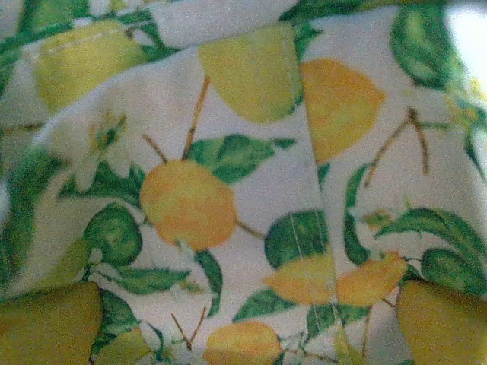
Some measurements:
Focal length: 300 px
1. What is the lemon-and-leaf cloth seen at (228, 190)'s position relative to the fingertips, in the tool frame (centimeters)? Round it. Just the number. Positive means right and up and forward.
(-1, +3, +1)
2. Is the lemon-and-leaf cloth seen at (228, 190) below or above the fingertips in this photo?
above
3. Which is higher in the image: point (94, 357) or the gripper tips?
the gripper tips
